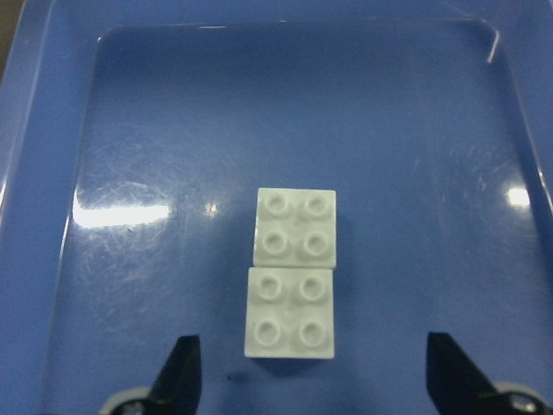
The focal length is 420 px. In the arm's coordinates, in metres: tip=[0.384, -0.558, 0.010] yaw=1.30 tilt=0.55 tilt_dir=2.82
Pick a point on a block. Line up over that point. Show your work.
Block: at (290, 303)
Spot straight below the gripper: (311, 348)
Gap right in the image: about -0.008 m
Gap up in the image: about 0.014 m
Image right, in the arm's axes = (cos(yaw), sin(yaw)) = (cos(1.30), sin(1.30)) = (0.267, 0.964)
Image up, in the arm's axes = (-sin(yaw), cos(yaw)) = (-0.964, 0.267)
Move = gap right * image right + gap up * image up = -0.008 * (0.267, 0.964) + 0.014 * (-0.964, 0.267) = (-0.016, -0.004) m
New position = tip + move = (0.384, -0.558) + (-0.016, -0.004) = (0.368, -0.562) m
Distance to move = sqrt((-0.016)^2 + (-0.004)^2) = 0.016 m
Lined up to begin with (within 0.02 m)? 0.016 < 0.02, so yes
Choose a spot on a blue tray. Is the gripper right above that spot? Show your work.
Blue tray: at (164, 98)
Spot straight below the gripper: (311, 348)
Gap right in the image: about -0.068 m
Gap up in the image: about 0.121 m
Image right, in the arm's axes = (cos(yaw), sin(yaw)) = (cos(1.30), sin(1.30)) = (0.267, 0.964)
Image up, in the arm's axes = (-sin(yaw), cos(yaw)) = (-0.964, 0.267)
Move = gap right * image right + gap up * image up = -0.068 * (0.267, 0.964) + 0.121 * (-0.964, 0.267) = (-0.135, -0.033) m
New position = tip + move = (0.384, -0.558) + (-0.135, -0.033) = (0.249, -0.591) m
Distance to move = sqrt((-0.135)^2 + (-0.033)^2) = 0.139 m
Lined up (within 0.02 m)? 0.139 >= 0.02, so no
